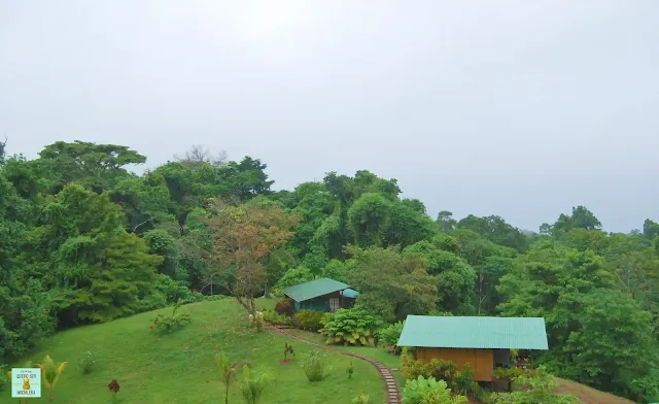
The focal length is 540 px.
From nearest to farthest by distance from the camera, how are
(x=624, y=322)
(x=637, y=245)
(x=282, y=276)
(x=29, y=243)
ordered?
(x=624, y=322)
(x=29, y=243)
(x=282, y=276)
(x=637, y=245)

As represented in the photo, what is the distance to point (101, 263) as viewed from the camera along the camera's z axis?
33594 millimetres

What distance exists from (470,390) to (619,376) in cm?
1237

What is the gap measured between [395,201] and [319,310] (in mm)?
17901

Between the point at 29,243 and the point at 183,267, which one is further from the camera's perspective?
the point at 183,267

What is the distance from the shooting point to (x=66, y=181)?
5219cm

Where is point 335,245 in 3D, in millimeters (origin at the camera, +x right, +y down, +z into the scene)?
(518, 4000, 49438)

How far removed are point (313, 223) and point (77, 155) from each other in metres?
26.9

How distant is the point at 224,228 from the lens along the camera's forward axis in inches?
1246

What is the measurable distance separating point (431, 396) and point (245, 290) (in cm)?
1456

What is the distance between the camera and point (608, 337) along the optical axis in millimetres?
27859

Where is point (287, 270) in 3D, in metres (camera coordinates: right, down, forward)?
(-3.29, 5.40, 42.66)

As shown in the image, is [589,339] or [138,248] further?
[138,248]

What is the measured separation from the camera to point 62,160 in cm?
5181

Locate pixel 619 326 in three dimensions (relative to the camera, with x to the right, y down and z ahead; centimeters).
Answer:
(1485, 635, 2770)

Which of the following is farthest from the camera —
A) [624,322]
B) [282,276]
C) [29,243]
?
[282,276]

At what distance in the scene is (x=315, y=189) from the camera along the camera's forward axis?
185 feet

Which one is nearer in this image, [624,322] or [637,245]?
[624,322]

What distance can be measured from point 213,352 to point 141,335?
5028 mm

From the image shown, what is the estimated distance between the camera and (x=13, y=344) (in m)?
26.0

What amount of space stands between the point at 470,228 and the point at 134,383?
4826 cm

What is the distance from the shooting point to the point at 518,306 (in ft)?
109

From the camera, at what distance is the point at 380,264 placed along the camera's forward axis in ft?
108
